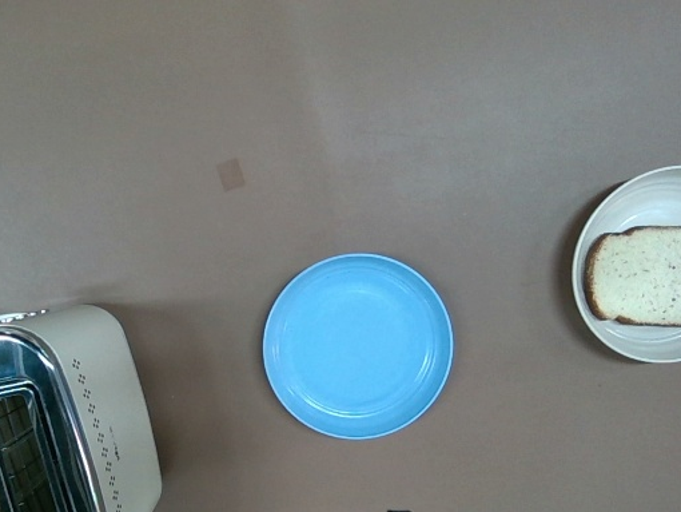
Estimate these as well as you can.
Where along the depth axis is the plate at <358, 330>, counting from the camera, in millimeters?
553
Would a 80 millimetres slot accommodate the plate at <358, 330> widthwise? Reply YES or NO.
NO.
